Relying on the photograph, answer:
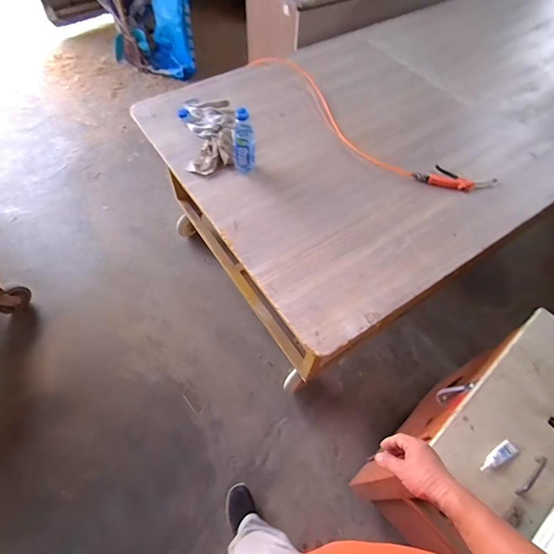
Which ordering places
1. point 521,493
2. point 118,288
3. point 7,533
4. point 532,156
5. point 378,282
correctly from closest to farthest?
point 521,493 < point 378,282 < point 7,533 < point 532,156 < point 118,288

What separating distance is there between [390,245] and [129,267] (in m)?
1.372

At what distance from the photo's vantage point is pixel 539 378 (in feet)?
2.847

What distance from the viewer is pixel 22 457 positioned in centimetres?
140.9

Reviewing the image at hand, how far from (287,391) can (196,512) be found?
56.5cm

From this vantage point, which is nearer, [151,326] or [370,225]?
[370,225]

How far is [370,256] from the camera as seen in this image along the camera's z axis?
1080 millimetres

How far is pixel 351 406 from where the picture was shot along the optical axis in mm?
1635

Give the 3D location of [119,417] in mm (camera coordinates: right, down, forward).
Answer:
(-658, 588, 1513)

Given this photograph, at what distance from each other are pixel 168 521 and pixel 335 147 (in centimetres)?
151.5

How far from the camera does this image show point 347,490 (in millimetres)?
1377

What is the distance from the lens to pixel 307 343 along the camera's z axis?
0.912 meters

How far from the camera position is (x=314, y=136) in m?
1.407

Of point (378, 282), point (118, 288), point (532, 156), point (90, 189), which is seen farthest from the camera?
point (90, 189)

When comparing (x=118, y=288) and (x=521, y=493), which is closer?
(x=521, y=493)

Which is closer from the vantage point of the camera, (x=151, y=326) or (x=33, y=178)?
(x=151, y=326)

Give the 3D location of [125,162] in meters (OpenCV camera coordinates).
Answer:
(-1.021, -0.772, 2.438)

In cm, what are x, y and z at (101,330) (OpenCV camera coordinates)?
(-83.2, 25.2, 171.0)

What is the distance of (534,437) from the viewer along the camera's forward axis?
779mm

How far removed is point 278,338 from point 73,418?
92.4cm

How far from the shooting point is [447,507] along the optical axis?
53.4 cm

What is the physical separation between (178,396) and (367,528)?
34.81 inches

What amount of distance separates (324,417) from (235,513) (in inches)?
21.35
